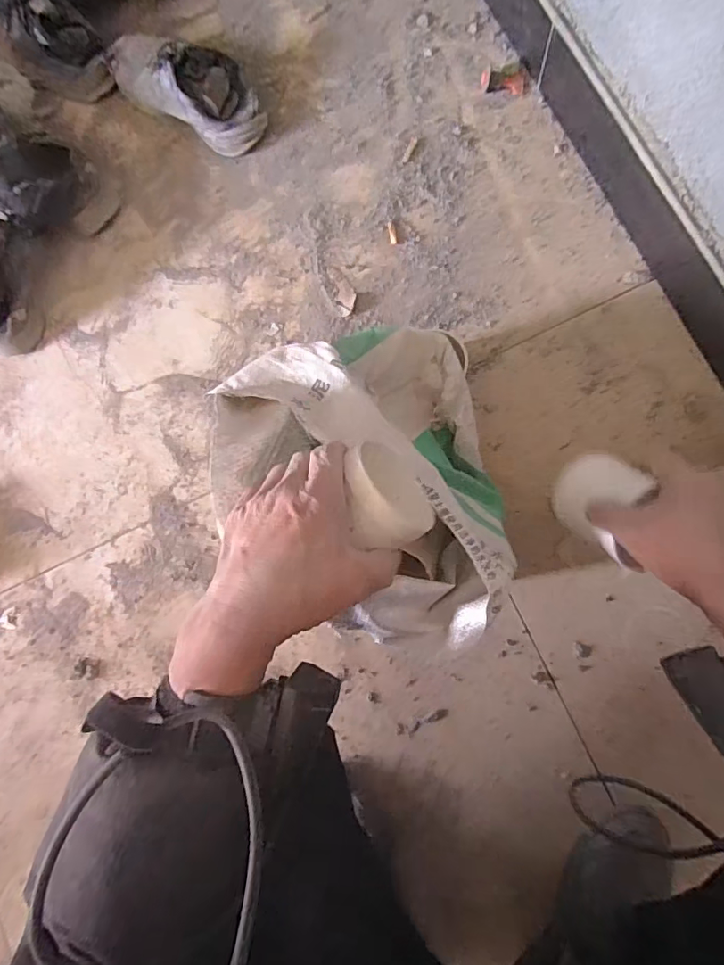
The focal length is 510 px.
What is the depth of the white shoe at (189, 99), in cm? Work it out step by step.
Edges: (114, 42), (266, 132)
Real span parallel to the image plane ≈ 25.6 cm
Span in the image = sqrt((266 - 114)^2 + (132 - 42)^2) = 177 px
Distance = focal length * real span / span in the image = 510 * 25.6 / 177 = 73.8 cm
